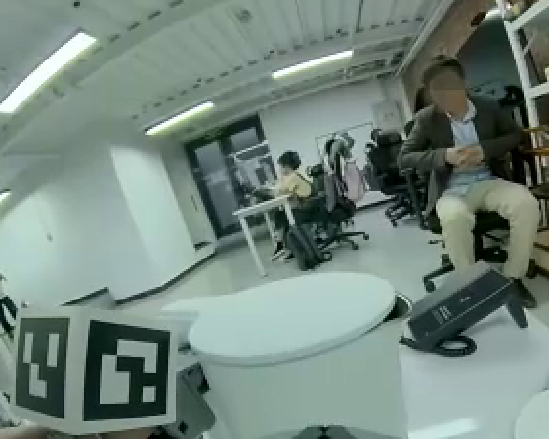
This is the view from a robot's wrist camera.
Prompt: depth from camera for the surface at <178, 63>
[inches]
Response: Looks like 149 inches.

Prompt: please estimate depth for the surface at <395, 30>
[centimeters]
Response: The depth is 397 centimeters.

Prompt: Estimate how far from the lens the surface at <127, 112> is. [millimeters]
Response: It's roughly 4591 millimeters from the lens.

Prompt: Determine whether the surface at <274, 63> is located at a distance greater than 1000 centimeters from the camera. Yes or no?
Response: No.

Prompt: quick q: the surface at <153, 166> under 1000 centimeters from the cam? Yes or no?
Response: Yes.

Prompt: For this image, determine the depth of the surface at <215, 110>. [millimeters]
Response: It's 5093 millimeters away.

